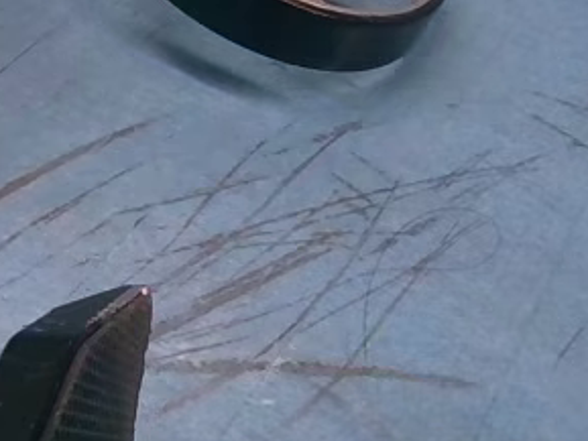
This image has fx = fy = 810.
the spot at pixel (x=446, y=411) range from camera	0.14 m
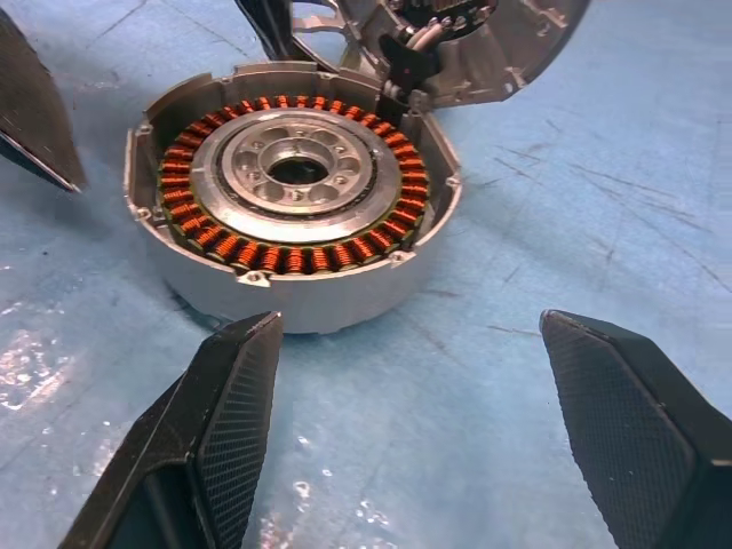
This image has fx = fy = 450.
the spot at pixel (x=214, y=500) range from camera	0.06 m
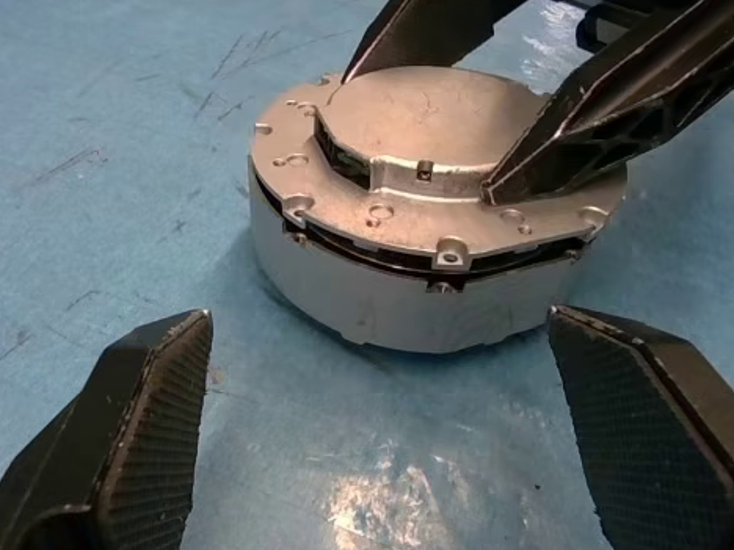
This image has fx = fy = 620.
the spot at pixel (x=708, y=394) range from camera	0.07 m
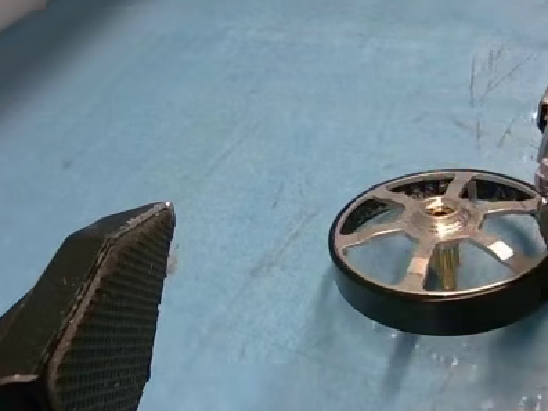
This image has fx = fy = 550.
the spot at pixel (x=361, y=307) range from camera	0.18 m
